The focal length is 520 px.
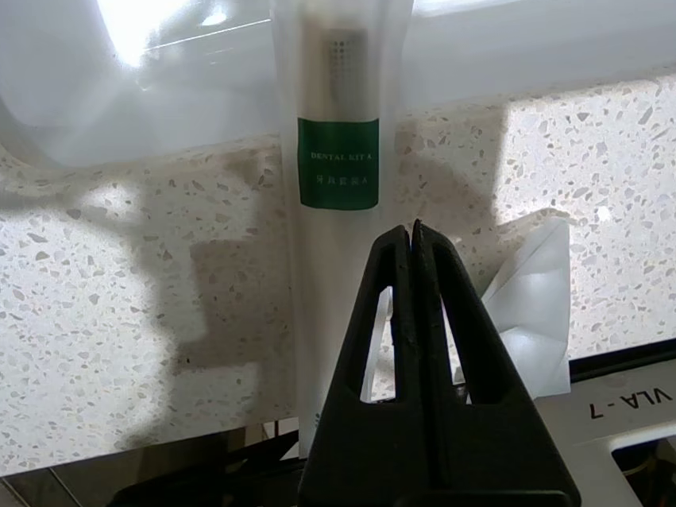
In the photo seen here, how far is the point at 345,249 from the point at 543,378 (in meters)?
0.100

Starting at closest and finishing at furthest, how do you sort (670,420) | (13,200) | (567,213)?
(13,200), (567,213), (670,420)

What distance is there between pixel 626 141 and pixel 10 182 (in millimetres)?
205

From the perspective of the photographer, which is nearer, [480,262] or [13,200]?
[13,200]

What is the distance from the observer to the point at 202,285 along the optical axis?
0.640 feet

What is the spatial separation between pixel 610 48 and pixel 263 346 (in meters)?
0.182

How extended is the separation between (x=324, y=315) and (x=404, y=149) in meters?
0.068

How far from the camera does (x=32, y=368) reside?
0.681 feet

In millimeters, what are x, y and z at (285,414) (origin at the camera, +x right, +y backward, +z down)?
(-24, -237, 74)

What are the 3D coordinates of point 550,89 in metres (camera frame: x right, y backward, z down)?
(0.072, -0.173, -0.056)

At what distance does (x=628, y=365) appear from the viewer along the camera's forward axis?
38.1 cm

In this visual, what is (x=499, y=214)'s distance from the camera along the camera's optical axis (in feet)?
0.625

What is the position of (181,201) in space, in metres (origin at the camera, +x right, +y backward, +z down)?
(-0.052, -0.177, -0.017)

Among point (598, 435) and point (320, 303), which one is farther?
point (598, 435)

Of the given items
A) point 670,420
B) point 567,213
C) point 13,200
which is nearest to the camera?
point 13,200

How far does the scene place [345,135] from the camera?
15.4 cm

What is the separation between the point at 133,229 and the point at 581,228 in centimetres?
16.5

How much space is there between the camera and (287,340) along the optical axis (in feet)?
0.700

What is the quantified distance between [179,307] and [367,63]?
113 mm

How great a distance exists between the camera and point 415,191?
0.183 meters

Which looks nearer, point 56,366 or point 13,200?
point 13,200

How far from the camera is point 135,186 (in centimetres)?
17.2

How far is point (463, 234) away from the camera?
194 millimetres
